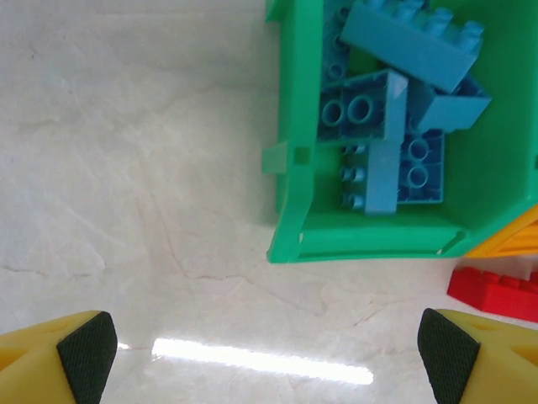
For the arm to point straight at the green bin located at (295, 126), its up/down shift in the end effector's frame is 1.7 inches up.
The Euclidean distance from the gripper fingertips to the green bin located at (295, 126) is 3.0 inches.
